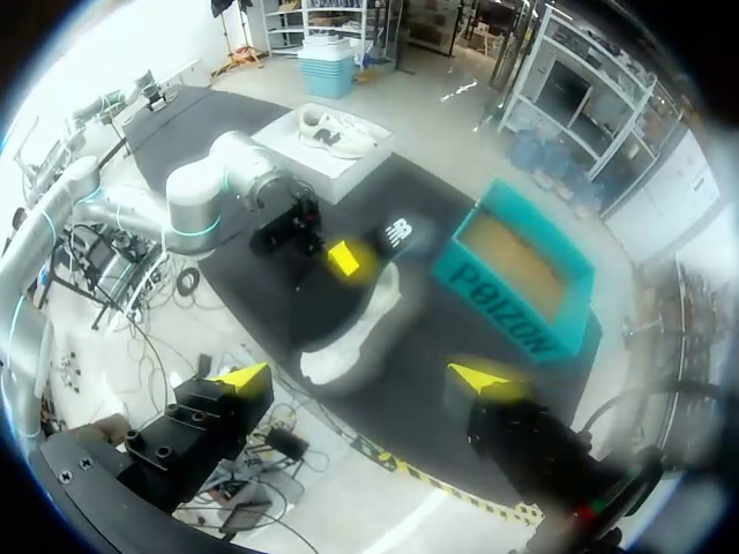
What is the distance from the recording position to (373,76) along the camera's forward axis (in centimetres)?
248.9

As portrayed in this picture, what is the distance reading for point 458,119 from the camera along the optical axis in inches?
83.85

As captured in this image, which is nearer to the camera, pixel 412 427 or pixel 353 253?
pixel 353 253

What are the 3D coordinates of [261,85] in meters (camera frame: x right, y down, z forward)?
(-1.428, -2.746, 2.423)

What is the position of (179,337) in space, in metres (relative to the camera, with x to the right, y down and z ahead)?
(-1.167, 0.372, 1.208)

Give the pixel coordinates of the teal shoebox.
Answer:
[515,270]

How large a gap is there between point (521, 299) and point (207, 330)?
1.52 meters

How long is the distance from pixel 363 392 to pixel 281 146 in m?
0.82

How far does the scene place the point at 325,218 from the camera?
0.64m

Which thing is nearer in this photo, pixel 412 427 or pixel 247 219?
pixel 412 427

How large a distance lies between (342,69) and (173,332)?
9.216 feet

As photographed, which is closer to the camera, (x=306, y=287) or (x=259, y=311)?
(x=306, y=287)

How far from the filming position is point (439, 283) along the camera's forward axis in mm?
583

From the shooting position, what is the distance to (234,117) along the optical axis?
853 mm

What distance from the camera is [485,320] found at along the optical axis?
21.72 inches

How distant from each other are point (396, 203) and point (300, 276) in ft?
1.09

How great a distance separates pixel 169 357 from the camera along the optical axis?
1157 mm

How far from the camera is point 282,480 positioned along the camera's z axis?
0.77 metres
